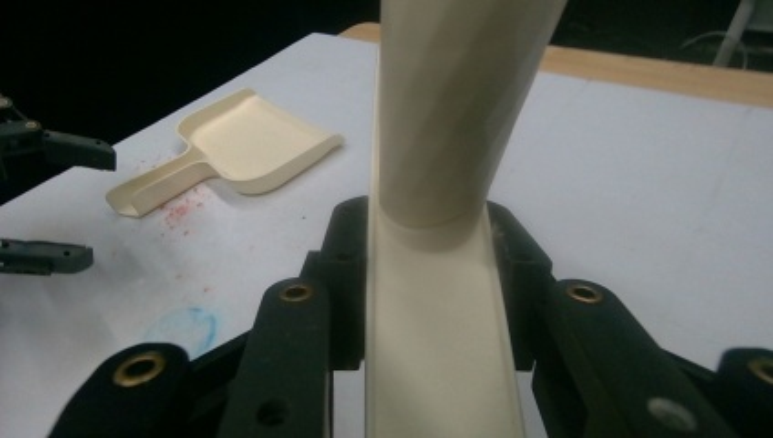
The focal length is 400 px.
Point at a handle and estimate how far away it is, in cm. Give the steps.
Position in the image: (135, 198)
Edges: (113, 209), (207, 160)
Size in the image = √((207 - 113)² + (209 - 160)²) = 106 px
True size ≈ 8.9 cm
Depth = focal length × true size / size in the image = 400 × 8.9 / 106 = 33.6 cm
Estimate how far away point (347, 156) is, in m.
0.350
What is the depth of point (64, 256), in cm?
22.2
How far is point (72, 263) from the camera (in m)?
0.225
